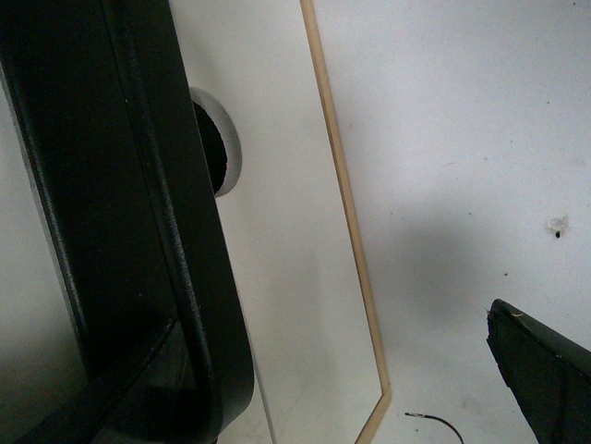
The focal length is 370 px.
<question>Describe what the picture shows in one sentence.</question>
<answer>A close view of a pale, speckled surface with a thin tan strip running across it, a large black object with rounded edges on the left, and a dark piece poking in at the lower right.</answer>
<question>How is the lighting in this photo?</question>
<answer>Rather dim, with soft shadows</answer>
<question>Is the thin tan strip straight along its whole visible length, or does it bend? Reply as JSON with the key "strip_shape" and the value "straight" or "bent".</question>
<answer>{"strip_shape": "bent"}</answer>
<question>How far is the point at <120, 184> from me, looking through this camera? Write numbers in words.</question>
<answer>three inches</answer>
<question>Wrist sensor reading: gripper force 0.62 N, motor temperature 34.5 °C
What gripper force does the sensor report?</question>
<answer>0.62 N</answer>
